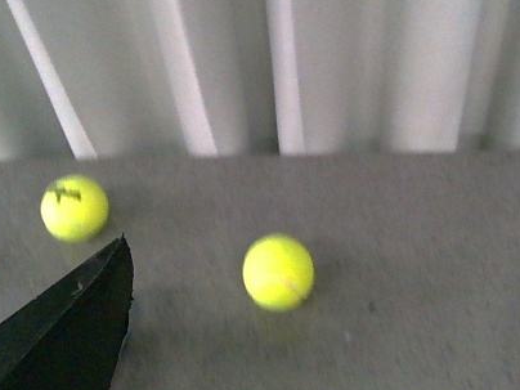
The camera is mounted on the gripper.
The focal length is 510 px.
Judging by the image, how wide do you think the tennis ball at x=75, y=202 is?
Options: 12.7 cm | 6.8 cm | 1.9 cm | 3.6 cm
6.8 cm
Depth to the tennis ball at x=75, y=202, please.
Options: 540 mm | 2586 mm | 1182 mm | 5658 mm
540 mm
